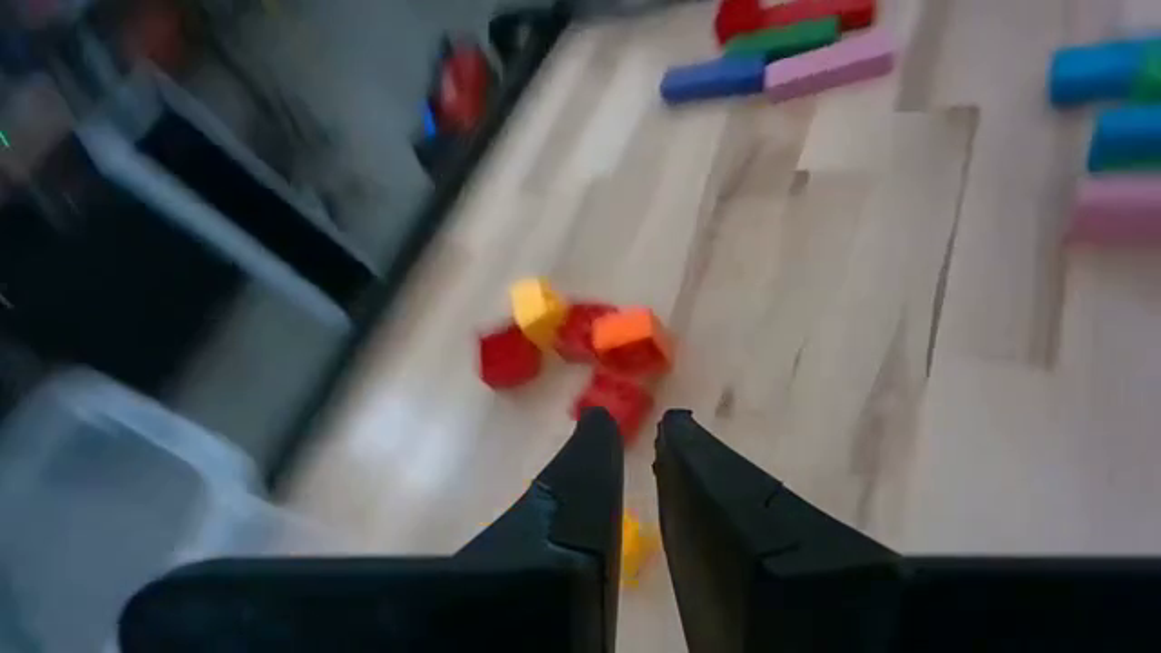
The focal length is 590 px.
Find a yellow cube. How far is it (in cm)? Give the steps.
Pixel: (537, 305)
Endpoints: (518, 327), (555, 295)
Size in pixels = √((555 - 518)² + (327 - 295)²) = 49 px
Real size ≈ 2.9 cm
Depth = focal length × real size / size in pixels = 590 × 2.9 / 49 = 34.9 cm
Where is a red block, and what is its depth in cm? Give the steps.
Pixel: (510, 354)
Endpoints: (479, 368), (535, 346)
Size in pixels = √((535 - 479)² + (368 - 346)²) = 60 px
Real size ≈ 3.5 cm
Depth = focal length × real size / size in pixels = 590 × 3.5 / 60 = 34.4 cm
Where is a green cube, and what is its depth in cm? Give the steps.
Pixel: (771, 44)
Endpoints: (726, 54), (838, 29)
Size in pixels = √((838 - 726)² + (54 - 29)²) = 115 px
Real size ≈ 7.3 cm
Depth = focal length × real size / size in pixels = 590 × 7.3 / 115 = 37.5 cm
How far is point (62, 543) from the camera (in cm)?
28.2
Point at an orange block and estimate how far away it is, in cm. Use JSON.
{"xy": [630, 336], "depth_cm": 29.8}
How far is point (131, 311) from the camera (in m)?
2.110
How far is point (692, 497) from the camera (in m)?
0.077
